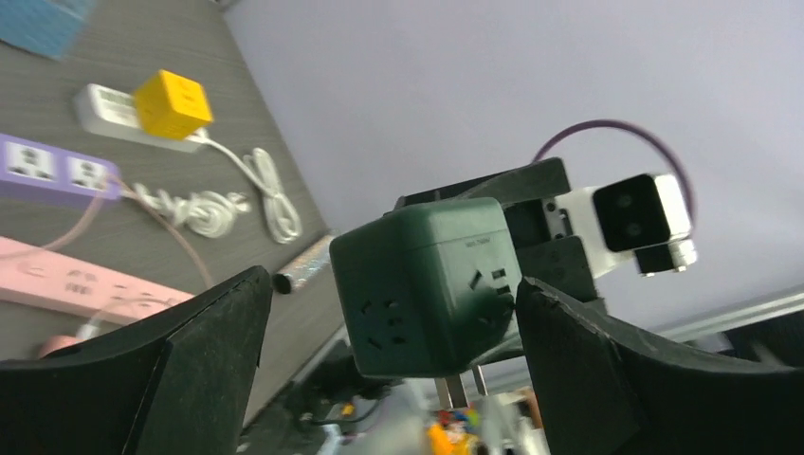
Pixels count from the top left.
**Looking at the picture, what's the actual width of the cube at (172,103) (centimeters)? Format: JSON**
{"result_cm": 8.5}

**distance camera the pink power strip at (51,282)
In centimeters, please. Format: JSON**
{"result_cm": 36.1}

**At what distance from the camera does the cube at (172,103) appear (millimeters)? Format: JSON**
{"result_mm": 491}

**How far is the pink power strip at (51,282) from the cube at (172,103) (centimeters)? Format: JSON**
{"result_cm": 24.0}

